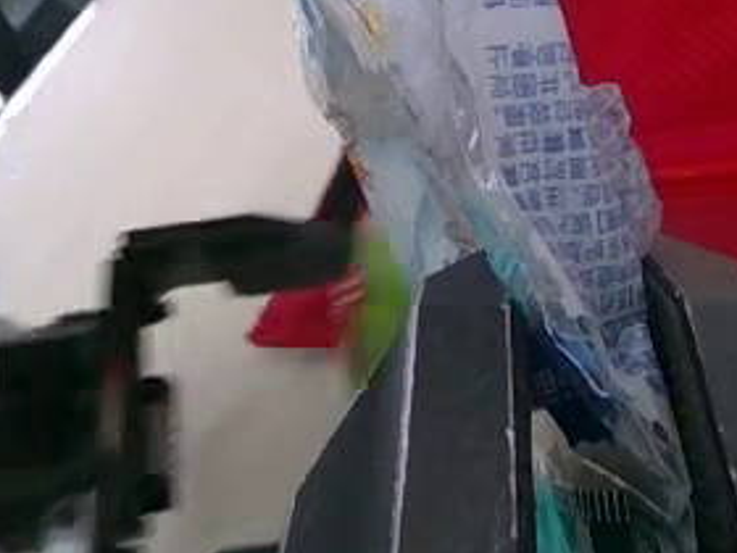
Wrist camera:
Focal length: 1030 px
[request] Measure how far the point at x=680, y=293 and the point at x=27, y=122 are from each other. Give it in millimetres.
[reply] 633 mm.
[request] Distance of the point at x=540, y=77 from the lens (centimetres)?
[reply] 7.7 cm.
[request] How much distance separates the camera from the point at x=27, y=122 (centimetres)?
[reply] 65.5 cm.
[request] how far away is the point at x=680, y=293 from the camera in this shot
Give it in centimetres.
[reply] 7.5 cm.
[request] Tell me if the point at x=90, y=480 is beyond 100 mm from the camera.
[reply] Yes.
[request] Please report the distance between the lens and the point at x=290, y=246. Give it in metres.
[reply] 0.269 m.
